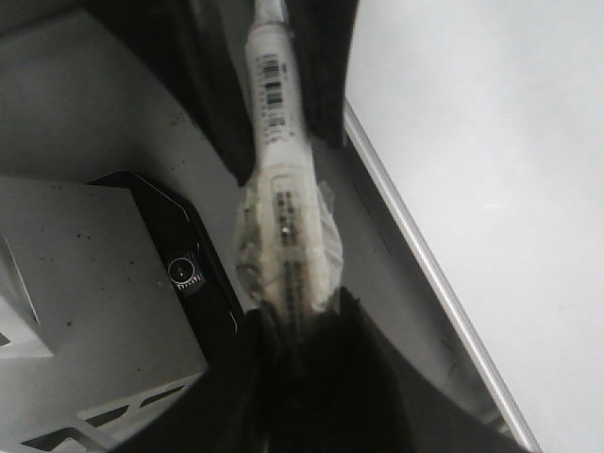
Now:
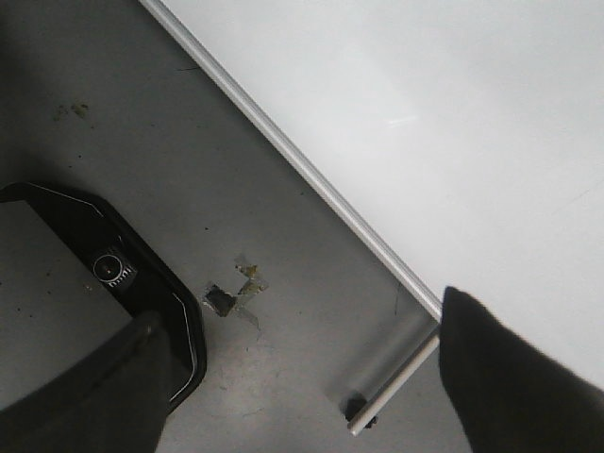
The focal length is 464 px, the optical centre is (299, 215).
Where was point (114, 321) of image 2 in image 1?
[174, 322]
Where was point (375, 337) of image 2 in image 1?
hidden
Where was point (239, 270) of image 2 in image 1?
hidden
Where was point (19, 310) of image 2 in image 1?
[102, 288]
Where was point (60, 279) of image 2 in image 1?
[140, 270]
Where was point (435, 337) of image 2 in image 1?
hidden
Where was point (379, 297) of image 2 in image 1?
[427, 377]
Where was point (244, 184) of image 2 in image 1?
hidden
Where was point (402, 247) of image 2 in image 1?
[493, 341]
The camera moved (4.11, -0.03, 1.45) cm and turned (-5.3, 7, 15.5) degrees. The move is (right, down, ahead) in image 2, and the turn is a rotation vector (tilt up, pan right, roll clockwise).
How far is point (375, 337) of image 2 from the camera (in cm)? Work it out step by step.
Match in image 1: hidden, so can't triangulate
Depth ≈ 107.4 cm
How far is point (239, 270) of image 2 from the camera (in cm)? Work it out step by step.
Match in image 1: hidden, so can't triangulate
Depth ≈ 104.4 cm
